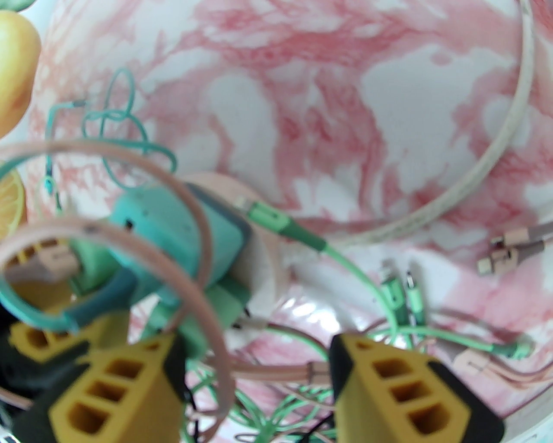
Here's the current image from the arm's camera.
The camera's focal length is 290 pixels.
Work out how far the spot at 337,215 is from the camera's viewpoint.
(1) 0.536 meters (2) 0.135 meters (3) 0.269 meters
2
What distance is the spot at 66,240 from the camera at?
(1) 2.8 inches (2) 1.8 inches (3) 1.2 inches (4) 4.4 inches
4
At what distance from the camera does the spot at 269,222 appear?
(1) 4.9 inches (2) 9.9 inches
1
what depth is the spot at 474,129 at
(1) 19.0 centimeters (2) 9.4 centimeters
2
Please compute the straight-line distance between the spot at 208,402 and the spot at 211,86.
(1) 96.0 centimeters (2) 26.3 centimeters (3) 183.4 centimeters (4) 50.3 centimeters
2
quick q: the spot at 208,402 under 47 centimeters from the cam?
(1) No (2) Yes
2
